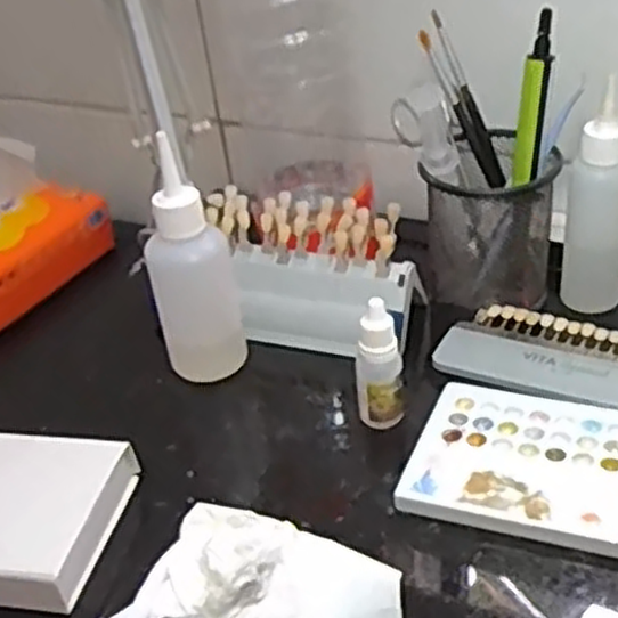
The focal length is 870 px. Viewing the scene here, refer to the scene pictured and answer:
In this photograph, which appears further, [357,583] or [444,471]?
[444,471]

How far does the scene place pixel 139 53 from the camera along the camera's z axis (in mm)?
590

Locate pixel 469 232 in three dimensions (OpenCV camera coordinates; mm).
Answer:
(108, -51, 585)

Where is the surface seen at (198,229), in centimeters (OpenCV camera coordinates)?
(-6.0, -4.3, 49.0)

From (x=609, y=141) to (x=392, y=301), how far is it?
0.522ft

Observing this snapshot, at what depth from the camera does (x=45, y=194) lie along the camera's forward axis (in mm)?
791

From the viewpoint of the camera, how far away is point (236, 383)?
1.766ft

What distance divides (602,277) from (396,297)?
6.17 inches

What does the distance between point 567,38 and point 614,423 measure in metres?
0.511

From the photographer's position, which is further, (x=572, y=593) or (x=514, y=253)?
(x=514, y=253)

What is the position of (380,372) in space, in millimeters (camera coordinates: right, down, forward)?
(38, 34, 460)

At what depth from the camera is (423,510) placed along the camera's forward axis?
0.415 meters

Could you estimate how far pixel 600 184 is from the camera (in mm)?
553

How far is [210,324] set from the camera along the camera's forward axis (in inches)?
20.52

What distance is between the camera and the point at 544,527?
39.5 cm

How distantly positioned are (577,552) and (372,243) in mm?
229

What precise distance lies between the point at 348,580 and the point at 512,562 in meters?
0.083

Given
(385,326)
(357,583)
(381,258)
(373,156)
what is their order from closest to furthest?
(357,583) → (385,326) → (381,258) → (373,156)

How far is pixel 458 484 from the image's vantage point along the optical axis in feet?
1.375

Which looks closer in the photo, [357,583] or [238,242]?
[357,583]

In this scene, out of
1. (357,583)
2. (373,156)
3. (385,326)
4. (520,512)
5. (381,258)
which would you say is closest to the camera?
(357,583)

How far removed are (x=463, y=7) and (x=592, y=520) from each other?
22.51 inches

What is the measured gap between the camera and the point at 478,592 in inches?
14.80
